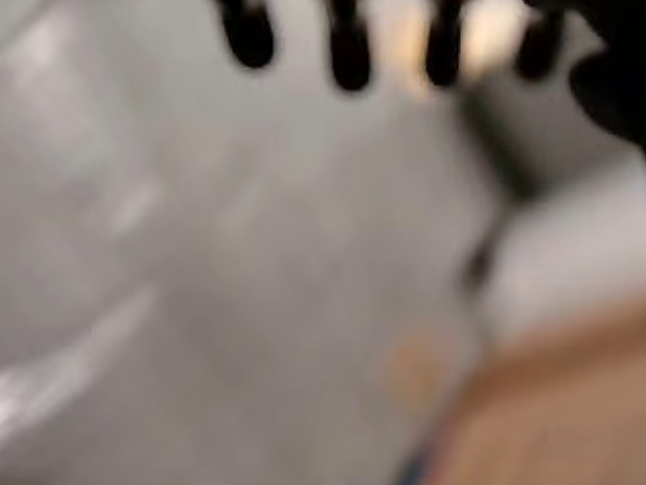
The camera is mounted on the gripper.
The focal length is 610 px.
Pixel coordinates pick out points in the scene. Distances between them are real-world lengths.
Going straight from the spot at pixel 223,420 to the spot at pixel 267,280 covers 9 in.
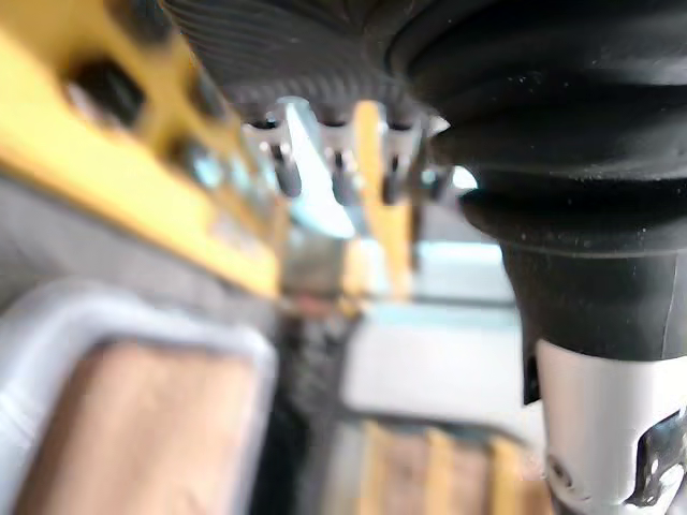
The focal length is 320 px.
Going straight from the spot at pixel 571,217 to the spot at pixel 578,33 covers 1 in.
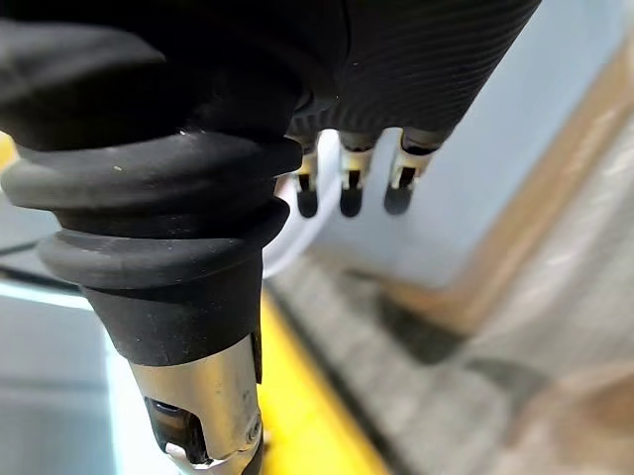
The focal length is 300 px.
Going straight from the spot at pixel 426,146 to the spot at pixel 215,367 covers 4 in.
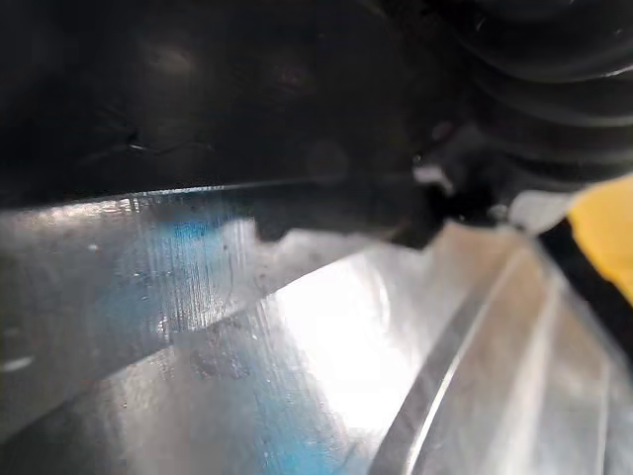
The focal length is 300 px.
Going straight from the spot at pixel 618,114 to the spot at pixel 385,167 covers 2 in.
